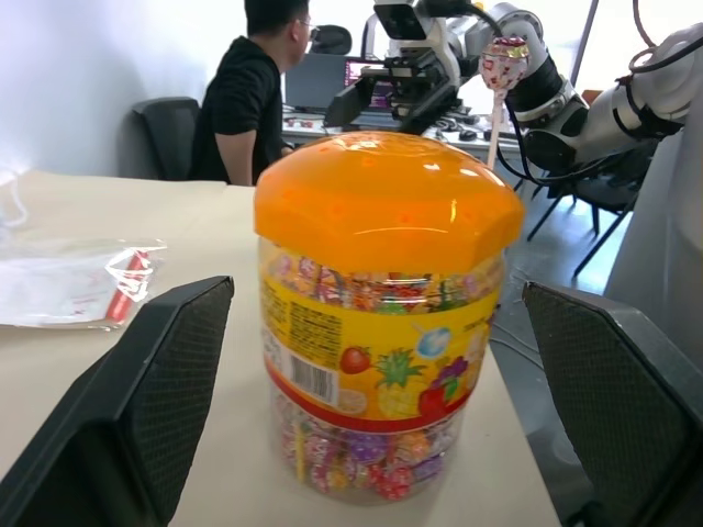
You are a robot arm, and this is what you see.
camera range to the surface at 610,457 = 6.9 cm
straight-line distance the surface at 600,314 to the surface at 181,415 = 7.3 cm
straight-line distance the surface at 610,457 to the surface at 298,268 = 13.8 cm
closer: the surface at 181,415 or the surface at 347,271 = The surface at 181,415
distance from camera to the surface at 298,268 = 18.7 cm
